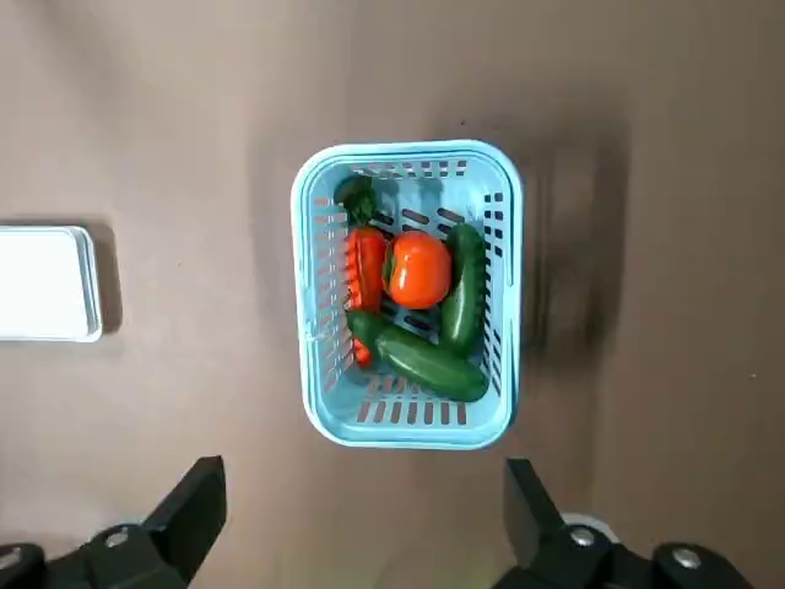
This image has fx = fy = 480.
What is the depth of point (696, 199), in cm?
51.8
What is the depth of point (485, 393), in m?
0.496
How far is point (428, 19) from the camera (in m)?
0.511
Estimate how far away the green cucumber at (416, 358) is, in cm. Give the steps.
Actual span ~ 16.7 cm
Edge pixels: (347, 321), (483, 394)
Apparent span = sqrt((483 - 347)**2 + (394 - 321)**2) = 154 px
Distance = focal length * actual span / apparent span = 480 * 16.7 / 154 = 52.1 cm
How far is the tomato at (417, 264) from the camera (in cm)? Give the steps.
Actual span ~ 8.2 cm
Edge pixels: (417, 231), (417, 308)
Apparent span = 308 - 231 = 77 px
Distance = focal length * actual span / apparent span = 480 * 8.2 / 77 = 51.1 cm
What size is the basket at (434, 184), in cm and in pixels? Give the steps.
Actual span ~ 27.4 cm
Edge pixels: (407, 144), (407, 447)
Apparent span = 447 - 144 = 303 px
